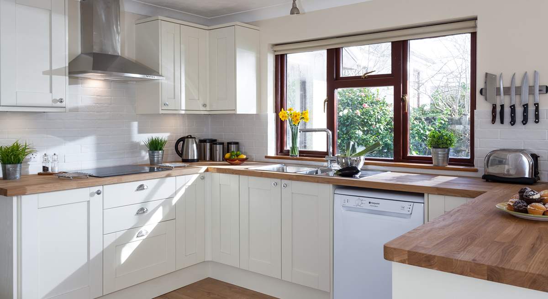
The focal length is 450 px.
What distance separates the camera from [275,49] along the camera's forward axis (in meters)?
4.35

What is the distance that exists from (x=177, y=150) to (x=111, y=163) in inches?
24.6

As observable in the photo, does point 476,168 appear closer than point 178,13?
Yes

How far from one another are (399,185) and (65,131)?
261cm

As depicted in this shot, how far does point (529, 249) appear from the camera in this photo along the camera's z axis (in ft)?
4.69

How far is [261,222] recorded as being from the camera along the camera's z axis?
3.57m

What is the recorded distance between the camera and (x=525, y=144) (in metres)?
2.98

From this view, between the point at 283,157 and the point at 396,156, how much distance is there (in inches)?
42.3

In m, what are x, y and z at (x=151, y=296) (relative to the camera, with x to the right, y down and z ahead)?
(-0.97, 1.16, 3.56)

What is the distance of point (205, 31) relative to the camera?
4.32 meters

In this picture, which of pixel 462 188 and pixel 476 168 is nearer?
pixel 462 188

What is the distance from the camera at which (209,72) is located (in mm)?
4359

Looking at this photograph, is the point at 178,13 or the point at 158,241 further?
the point at 178,13

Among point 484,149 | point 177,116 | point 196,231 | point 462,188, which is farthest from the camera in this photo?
point 177,116

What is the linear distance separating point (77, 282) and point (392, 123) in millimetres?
2648

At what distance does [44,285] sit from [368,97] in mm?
2804

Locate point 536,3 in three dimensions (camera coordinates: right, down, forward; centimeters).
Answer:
(169, -94, 290)

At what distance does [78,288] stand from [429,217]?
2322mm

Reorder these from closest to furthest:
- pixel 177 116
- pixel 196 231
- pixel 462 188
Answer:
pixel 462 188, pixel 196 231, pixel 177 116

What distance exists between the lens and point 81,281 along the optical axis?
9.93ft

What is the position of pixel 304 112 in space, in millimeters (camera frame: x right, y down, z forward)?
(272, -327, 4035)

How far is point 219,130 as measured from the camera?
4.77m

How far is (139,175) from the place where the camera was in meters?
3.37
